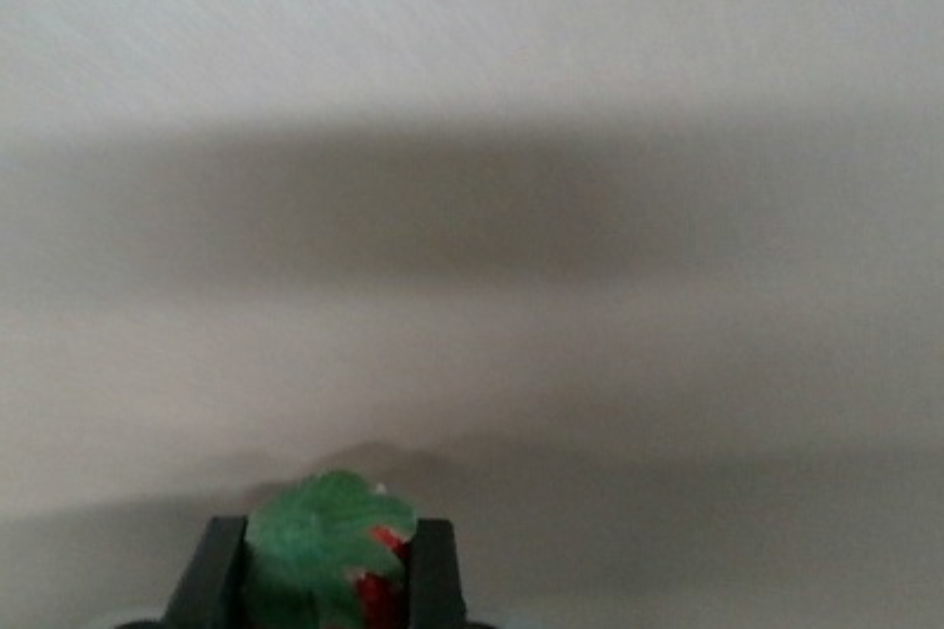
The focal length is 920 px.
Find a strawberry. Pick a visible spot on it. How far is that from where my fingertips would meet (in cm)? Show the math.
Where the fingertips would meet: at (326, 574), depth ≈ 16.4 cm
Strawberry: at (325, 578), depth ≈ 13.7 cm
Forward = object depth − fingertip depth = 13.7 − 16.4 = -2.7 cm
Right of the fingertips ≈ 0.2 cm
Down from the fingertips ≈ -1.0 cm
Distance = √(forward² + right² + down²) = √((-2.7)² + 0.2² + (-1.0)²) = 2.9 cm
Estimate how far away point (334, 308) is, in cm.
16.2
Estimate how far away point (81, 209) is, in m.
0.159
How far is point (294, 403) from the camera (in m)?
0.166
